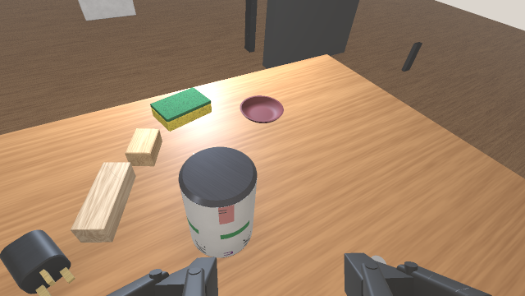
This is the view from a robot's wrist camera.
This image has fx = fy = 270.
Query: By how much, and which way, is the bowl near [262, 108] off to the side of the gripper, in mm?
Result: left by 11 millimetres
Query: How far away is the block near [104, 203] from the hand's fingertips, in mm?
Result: ~270 millimetres
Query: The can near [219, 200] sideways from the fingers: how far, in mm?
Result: left by 46 millimetres
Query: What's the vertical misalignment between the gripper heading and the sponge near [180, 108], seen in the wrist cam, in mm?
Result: up by 105 millimetres
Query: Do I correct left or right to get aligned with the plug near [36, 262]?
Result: left
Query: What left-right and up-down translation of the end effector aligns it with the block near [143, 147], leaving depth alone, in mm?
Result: left by 177 millimetres and up by 44 millimetres
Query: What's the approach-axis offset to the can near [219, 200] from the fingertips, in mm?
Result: ~111 millimetres
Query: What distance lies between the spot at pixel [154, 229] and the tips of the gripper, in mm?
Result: ~250 millimetres
